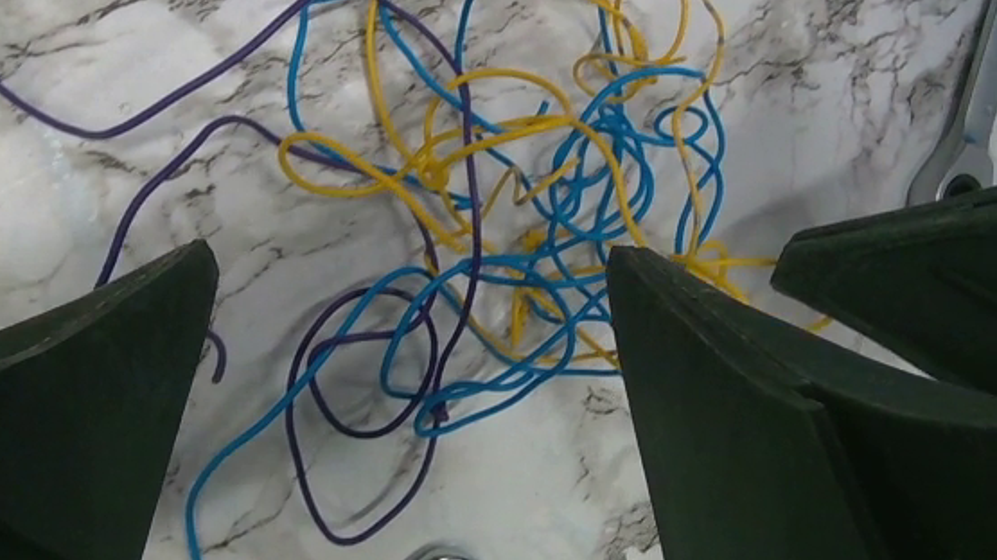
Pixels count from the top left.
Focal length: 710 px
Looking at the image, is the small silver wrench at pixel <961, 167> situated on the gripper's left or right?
right
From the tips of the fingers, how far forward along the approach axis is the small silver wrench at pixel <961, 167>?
3.8 in
